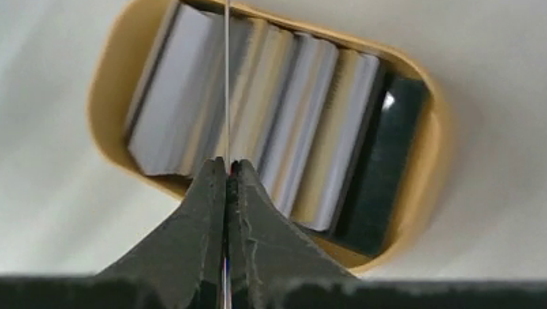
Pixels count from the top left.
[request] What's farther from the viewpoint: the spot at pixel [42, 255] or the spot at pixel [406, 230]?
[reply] the spot at pixel [42, 255]
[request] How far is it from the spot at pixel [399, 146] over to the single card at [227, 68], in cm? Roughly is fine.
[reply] 9 centimetres
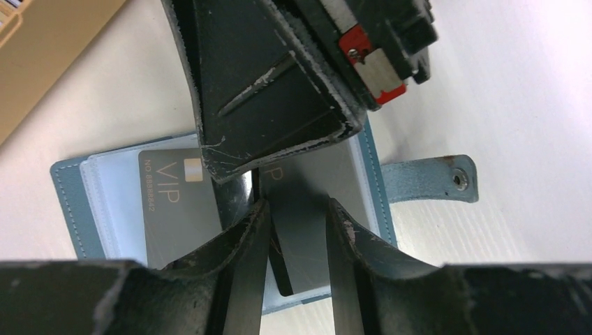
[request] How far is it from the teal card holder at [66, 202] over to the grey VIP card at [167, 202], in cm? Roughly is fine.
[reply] 5 centimetres
